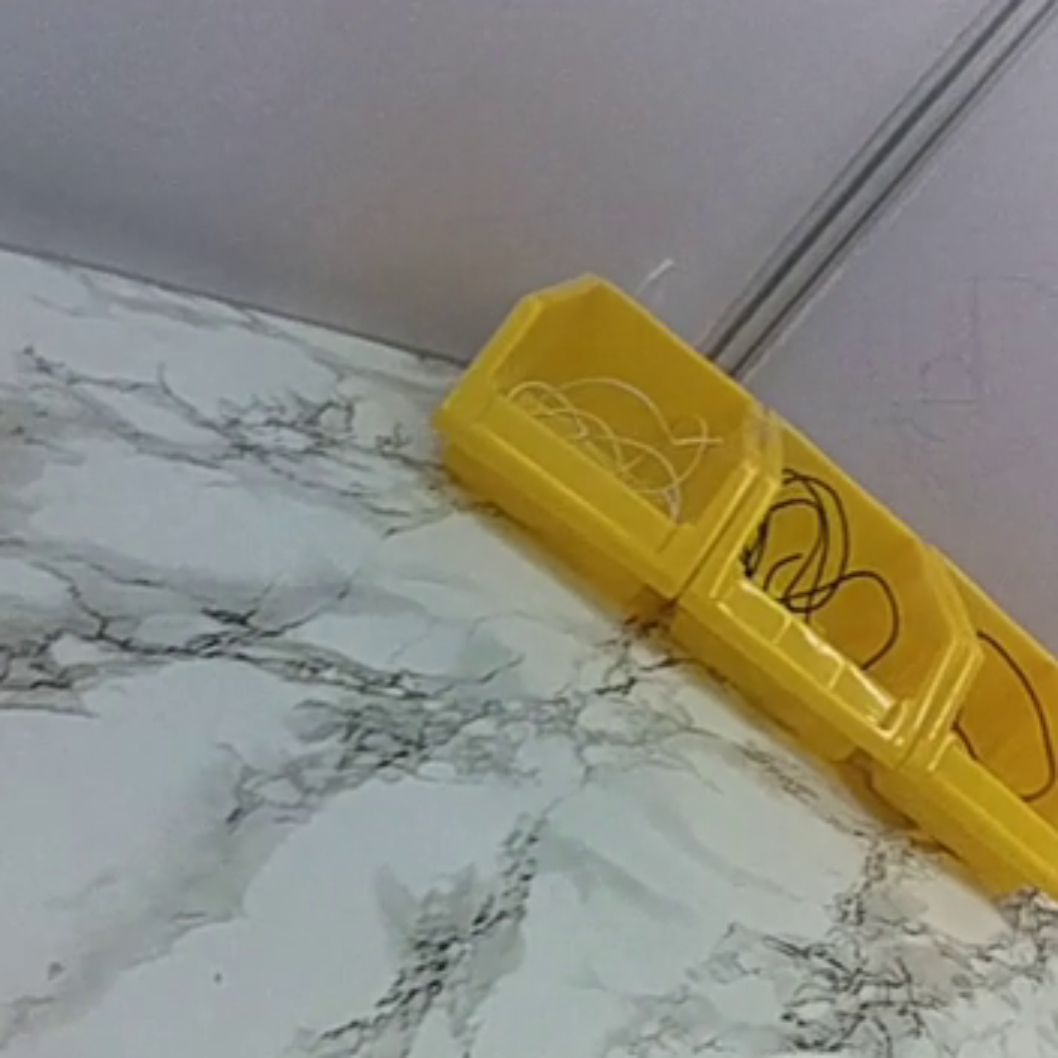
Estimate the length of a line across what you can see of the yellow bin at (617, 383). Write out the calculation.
Physical size ≈ 12.0 cm
Edges: (491, 344), (722, 531)
Apparent size = √((722 - 491)² + (531 - 344)²) = 297 px
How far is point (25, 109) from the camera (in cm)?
31.0
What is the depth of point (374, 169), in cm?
43.9
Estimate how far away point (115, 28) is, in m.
0.309
